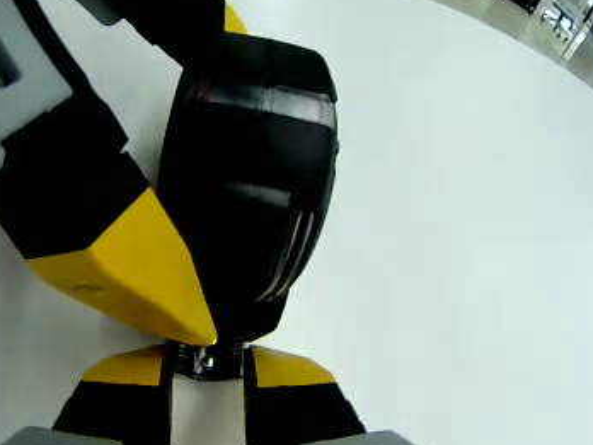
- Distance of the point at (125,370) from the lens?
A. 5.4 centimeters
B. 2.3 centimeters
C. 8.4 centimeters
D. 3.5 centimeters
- C.
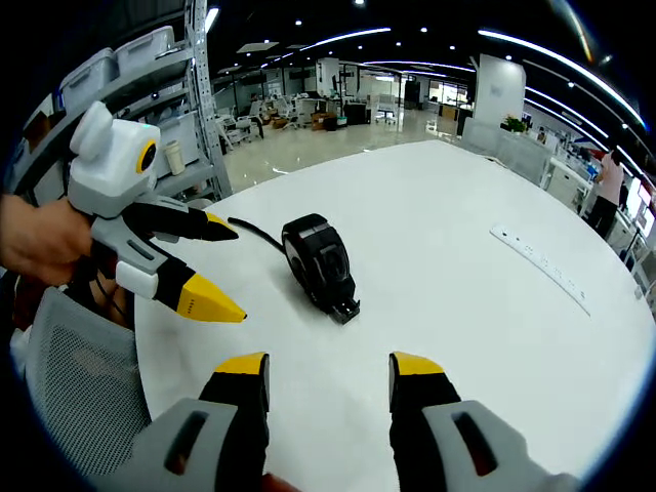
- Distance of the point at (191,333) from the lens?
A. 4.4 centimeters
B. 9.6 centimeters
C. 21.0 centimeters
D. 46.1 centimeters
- C.
